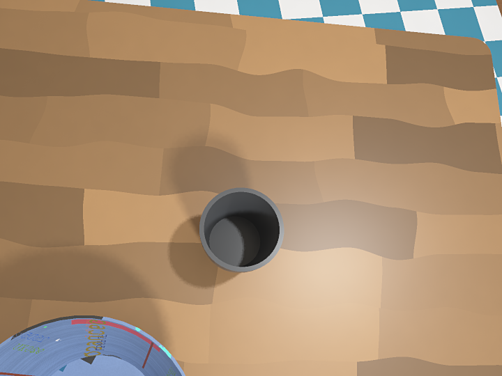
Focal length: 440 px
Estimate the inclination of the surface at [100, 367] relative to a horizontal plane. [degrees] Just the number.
0
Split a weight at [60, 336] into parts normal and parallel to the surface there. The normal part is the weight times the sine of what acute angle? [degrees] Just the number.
24
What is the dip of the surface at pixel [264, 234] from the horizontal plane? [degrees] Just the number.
83
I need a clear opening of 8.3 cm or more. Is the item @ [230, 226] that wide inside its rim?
no
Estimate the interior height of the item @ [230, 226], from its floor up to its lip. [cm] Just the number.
5.1
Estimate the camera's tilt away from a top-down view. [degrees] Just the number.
17
